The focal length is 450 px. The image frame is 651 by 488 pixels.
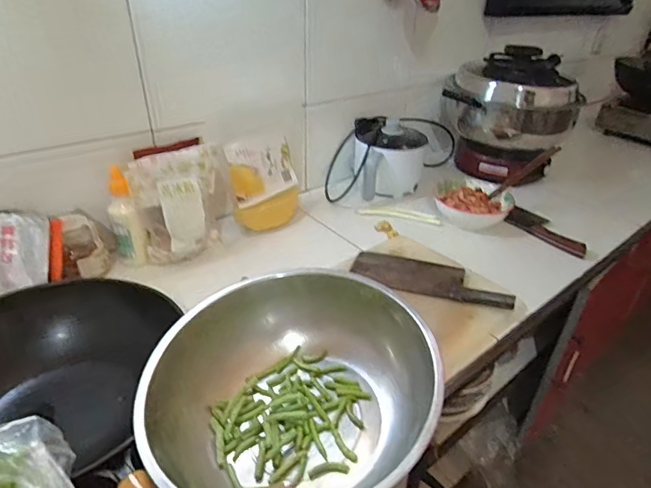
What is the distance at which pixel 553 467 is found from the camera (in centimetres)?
116.9

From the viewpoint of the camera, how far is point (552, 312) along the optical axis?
39.19 inches

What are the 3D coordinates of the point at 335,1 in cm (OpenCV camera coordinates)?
(2.3, -49.4, 91.5)

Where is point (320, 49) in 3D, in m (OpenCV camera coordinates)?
(-0.009, -0.410, 0.950)

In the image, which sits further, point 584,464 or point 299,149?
point 584,464

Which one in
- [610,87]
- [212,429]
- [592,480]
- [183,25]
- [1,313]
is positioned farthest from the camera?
[610,87]

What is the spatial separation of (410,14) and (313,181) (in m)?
0.443

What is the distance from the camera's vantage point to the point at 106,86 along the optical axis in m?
0.751

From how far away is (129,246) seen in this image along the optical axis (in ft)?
2.635

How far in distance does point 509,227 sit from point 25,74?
913 millimetres

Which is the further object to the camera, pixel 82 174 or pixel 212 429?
pixel 82 174

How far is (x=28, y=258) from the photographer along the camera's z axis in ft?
2.262

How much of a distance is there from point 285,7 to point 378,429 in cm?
74.0

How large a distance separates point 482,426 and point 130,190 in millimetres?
995

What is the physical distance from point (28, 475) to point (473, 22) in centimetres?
138.8

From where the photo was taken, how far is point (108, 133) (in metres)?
0.788

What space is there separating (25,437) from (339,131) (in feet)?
2.891

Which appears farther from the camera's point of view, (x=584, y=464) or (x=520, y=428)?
(x=584, y=464)

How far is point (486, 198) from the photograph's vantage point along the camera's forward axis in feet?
3.162

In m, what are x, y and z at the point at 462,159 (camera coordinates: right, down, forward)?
(0.372, -0.230, 1.187)

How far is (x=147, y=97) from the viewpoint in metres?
0.780

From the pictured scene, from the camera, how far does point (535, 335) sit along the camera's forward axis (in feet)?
3.471

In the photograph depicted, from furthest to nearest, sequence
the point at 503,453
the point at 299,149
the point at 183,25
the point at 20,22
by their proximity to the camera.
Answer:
the point at 503,453 > the point at 299,149 > the point at 183,25 > the point at 20,22
